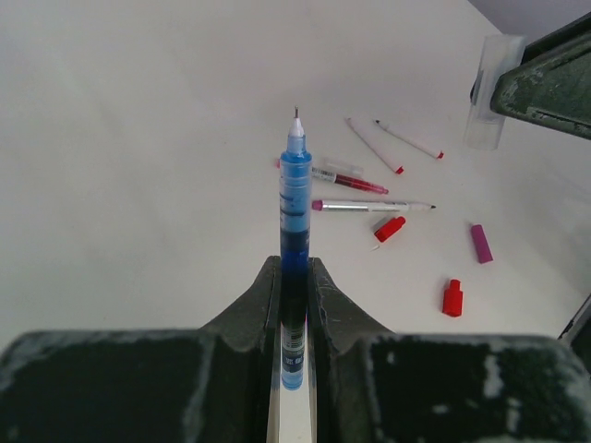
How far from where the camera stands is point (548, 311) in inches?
14.24

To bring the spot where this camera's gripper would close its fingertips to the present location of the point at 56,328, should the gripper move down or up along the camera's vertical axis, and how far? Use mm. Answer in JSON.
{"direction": "down", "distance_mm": 55}

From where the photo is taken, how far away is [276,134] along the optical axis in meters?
0.368

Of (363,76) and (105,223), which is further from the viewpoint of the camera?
(363,76)

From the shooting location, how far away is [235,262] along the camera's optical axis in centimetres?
30.1

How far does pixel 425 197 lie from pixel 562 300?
0.586ft

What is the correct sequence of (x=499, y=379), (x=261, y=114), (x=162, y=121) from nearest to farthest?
(x=499, y=379) < (x=162, y=121) < (x=261, y=114)

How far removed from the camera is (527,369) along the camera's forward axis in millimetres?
33

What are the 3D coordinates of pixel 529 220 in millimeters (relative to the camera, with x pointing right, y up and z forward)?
(266, 2, 409)

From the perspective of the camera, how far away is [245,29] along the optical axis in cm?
42.3

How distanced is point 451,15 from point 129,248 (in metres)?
0.571

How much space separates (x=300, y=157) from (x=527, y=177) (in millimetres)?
442

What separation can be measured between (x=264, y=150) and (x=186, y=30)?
17.6 cm

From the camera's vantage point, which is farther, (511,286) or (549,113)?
(511,286)

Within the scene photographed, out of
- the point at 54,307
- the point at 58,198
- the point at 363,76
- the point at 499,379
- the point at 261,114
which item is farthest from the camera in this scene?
the point at 363,76

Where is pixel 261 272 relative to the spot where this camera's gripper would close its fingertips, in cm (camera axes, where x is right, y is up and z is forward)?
(-1.0, 0.1, -2.4)

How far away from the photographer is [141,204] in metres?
0.302

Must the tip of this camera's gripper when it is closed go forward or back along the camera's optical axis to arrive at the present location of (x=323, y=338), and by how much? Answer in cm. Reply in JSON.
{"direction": "back", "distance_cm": 7.7}

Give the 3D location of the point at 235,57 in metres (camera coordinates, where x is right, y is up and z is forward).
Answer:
(-0.071, 0.184, 0.399)

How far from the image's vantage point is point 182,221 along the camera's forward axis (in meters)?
0.305

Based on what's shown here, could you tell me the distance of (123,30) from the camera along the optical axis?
37.6cm

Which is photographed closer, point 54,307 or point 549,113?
point 549,113

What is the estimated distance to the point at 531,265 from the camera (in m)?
0.382

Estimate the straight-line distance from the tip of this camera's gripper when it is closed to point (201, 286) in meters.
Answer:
0.159

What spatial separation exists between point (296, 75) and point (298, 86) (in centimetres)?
1.7

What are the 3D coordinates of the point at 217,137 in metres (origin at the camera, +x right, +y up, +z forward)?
(-0.079, 0.083, 0.349)

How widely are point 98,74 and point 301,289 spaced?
340 millimetres
